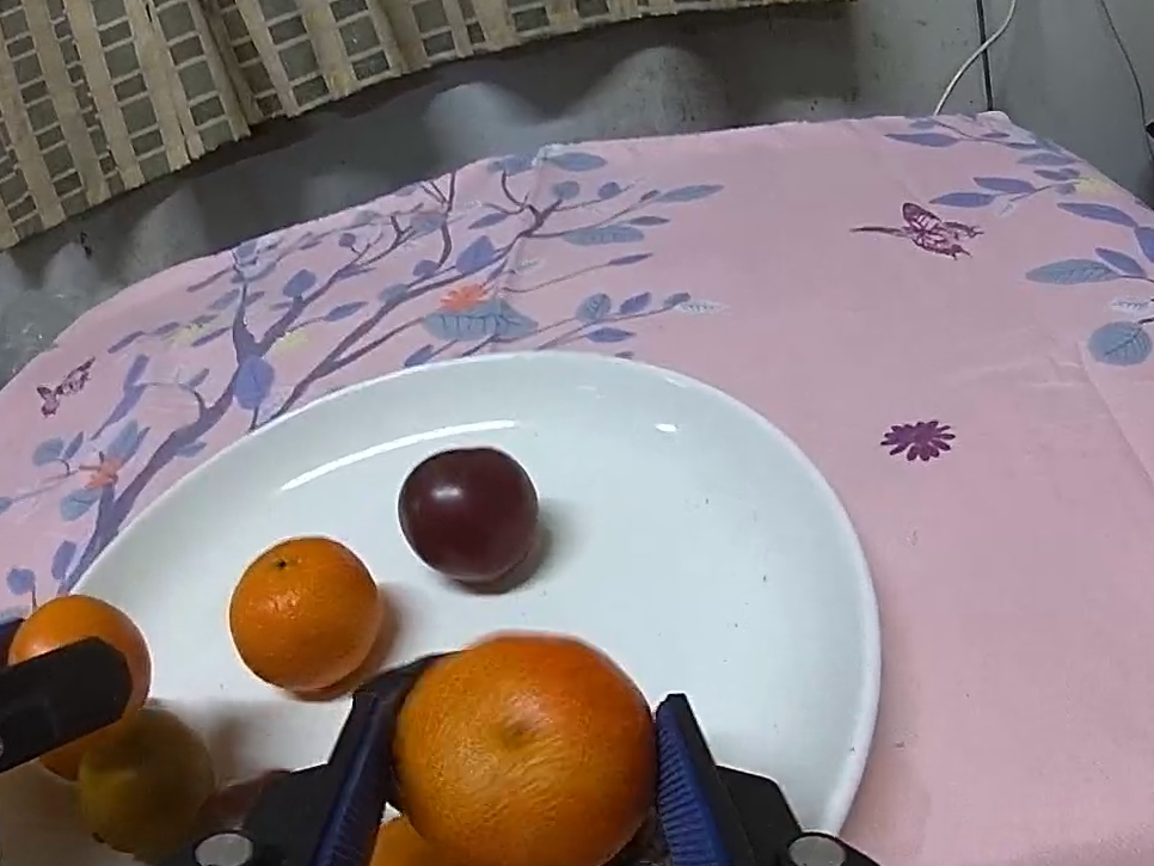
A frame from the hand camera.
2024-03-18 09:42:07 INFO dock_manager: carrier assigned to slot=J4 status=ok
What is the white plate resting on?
A pink patterned cloth

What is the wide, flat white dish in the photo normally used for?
It is normally used for serving or holding food.

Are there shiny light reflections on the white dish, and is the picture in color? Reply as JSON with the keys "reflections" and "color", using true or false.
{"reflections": true, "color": true}

How wide is the object near (466, 511) from the gripper's point of view?
roughly 4.1 centimetres

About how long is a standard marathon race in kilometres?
A standard marathon is about 42.2 kilometres long.

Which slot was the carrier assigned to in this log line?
The carrier was assigned to slot J4.

What distance is the plate near (698, 551) from the camera at?
roughly 21.0 centimetres

